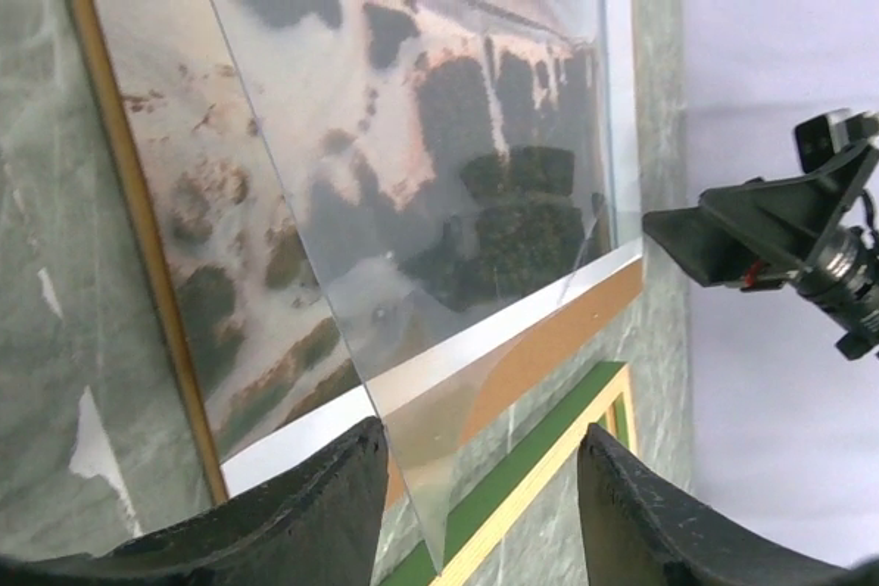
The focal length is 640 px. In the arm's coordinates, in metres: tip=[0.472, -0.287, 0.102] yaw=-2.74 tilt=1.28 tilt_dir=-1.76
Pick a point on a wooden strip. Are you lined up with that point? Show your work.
Wooden strip: at (186, 376)
Where the gripper would land if lowered straight down: (241, 417)
Gap right in the picture: about -0.019 m
Gap up in the picture: about 0.012 m
Picture right, in the arm's axes = (cos(yaw), sin(yaw)) = (cos(-2.74), sin(-2.74)) = (-0.920, -0.391)
Picture up, in the arm's axes = (-sin(yaw), cos(yaw)) = (0.391, -0.920)
Move = gap right * picture right + gap up * picture up = -0.019 * (-0.920, -0.391) + 0.012 * (0.391, -0.920) = (0.022, -0.004) m
Target = tip + move = (0.472, -0.287) + (0.022, -0.004) = (0.494, -0.291) m
Length of the move = sqrt(0.022^2 + (-0.004)^2) = 0.022 m
Lined up (within 0.02 m)? 0.022 >= 0.02, so no
